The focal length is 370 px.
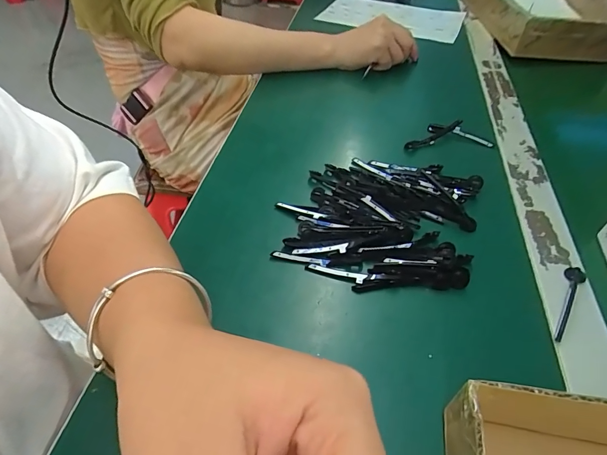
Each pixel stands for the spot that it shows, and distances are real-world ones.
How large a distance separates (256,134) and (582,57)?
50.9 cm

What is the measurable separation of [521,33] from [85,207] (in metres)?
0.604

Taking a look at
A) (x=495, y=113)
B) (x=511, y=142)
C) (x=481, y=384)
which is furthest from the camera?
(x=495, y=113)

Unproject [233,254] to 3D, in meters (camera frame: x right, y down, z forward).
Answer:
(-0.059, 0.023, 0.317)

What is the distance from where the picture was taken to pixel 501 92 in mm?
487

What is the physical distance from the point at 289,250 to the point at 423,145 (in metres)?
0.209

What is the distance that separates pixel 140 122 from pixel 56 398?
595mm

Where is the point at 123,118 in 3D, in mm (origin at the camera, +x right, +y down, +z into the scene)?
(-360, -217, 747)

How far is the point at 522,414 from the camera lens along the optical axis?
20.4 cm

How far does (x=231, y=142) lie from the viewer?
41.1 cm

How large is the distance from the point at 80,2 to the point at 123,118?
8.17 inches

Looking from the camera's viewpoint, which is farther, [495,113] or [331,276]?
[495,113]

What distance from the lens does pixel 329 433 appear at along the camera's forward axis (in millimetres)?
107

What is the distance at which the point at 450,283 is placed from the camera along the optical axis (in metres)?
0.286

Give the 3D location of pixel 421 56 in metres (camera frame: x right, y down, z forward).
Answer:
(0.172, -0.249, 0.545)

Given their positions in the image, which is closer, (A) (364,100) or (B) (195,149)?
(A) (364,100)

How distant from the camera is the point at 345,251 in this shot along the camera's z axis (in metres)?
0.305

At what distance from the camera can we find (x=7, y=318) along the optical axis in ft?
0.640

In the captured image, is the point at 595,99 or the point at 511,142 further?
the point at 595,99

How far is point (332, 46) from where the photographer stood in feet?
1.617

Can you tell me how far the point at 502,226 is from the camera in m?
0.330

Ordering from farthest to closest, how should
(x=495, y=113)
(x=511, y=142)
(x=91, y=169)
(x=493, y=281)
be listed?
1. (x=495, y=113)
2. (x=511, y=142)
3. (x=493, y=281)
4. (x=91, y=169)

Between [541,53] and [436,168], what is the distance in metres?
0.354
